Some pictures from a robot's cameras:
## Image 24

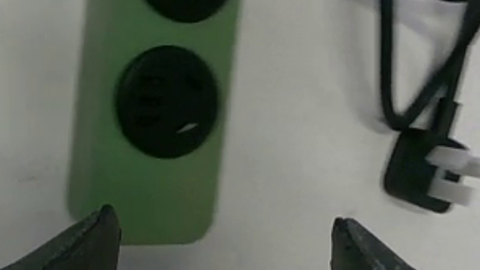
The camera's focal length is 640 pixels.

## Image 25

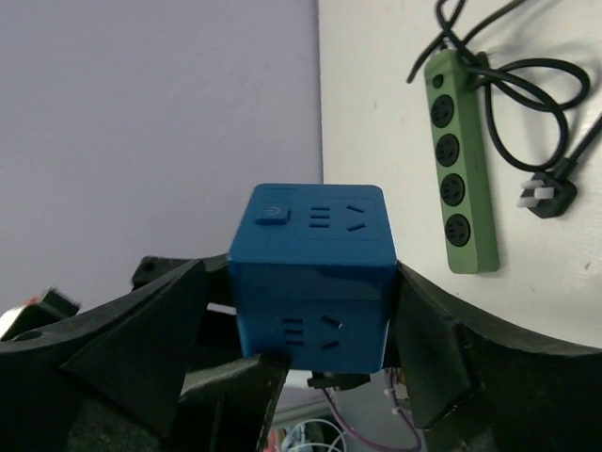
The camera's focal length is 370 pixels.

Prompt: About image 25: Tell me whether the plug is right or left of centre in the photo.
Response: right

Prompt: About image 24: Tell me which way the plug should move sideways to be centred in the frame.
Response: left

